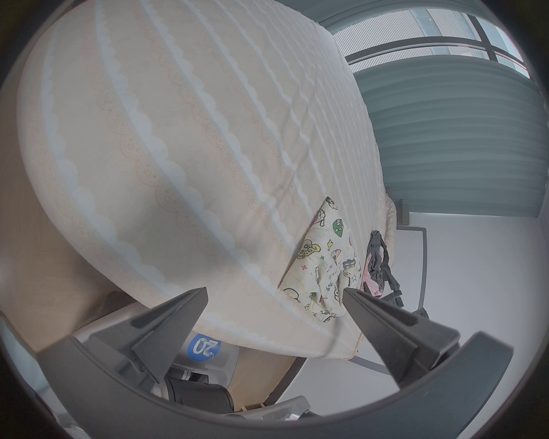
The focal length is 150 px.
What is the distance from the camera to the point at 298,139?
243mm

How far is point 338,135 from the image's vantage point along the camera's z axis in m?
0.384

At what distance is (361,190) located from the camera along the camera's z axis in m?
0.547

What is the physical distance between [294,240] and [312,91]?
0.354 m

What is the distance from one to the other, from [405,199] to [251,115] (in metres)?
2.153

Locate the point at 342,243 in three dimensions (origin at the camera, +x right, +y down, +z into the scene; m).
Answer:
(0.155, 0.054, 0.319)

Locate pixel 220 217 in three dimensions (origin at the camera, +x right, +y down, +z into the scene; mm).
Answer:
(-56, -2, 151)

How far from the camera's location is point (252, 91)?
0.170 metres

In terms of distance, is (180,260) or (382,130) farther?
(382,130)

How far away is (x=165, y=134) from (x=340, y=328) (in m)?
0.736

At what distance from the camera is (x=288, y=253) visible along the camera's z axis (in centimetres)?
23.1

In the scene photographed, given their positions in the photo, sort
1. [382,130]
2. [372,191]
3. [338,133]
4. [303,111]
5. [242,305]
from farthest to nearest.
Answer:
[382,130], [372,191], [338,133], [303,111], [242,305]

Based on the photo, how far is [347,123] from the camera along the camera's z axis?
45.4cm

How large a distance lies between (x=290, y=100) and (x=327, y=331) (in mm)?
610

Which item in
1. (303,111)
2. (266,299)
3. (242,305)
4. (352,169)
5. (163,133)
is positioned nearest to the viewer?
(163,133)

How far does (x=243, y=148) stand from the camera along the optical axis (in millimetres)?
167

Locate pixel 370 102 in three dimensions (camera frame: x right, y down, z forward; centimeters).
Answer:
(87.8, -107.3, 98.0)

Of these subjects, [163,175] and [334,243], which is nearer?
[163,175]

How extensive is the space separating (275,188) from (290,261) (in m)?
0.118

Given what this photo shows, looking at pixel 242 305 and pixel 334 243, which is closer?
pixel 242 305

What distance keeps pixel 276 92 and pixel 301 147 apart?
0.106m

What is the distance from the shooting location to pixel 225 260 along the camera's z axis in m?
0.155

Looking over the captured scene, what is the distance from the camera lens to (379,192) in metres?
0.906
